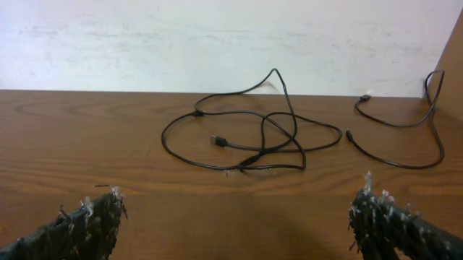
[request] How much more forward travel do the fingers need to be level with the small plug at (x=219, y=141) in inches? Return JSON.
[reply] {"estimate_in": 11.8}
[request] lateral offset of the small plug at (x=219, y=141) from the gripper fingers in inches? Return JSON. Use signs: + is left.
[reply] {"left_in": 0.8}
